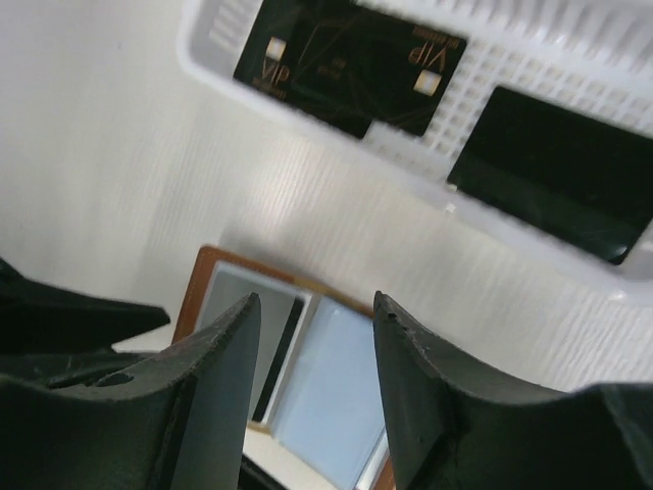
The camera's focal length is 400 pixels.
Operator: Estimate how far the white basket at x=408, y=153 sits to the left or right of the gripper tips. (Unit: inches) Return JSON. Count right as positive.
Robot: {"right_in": 1.9}
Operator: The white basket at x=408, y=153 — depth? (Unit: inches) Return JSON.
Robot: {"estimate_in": 8.5}
